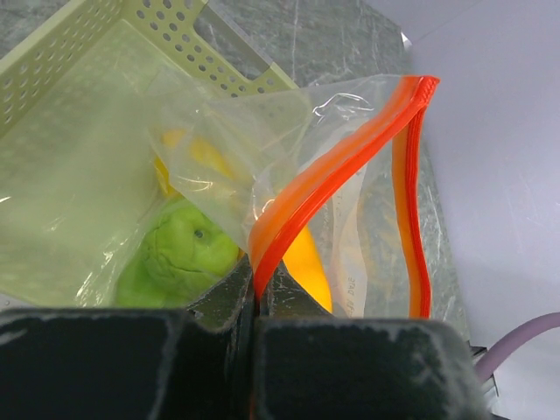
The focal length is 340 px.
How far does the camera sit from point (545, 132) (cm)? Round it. 62 cm
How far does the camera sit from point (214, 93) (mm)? 382 mm
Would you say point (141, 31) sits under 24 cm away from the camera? no
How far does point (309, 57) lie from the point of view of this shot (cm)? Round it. 53 cm
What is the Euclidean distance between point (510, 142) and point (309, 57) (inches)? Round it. 17 in
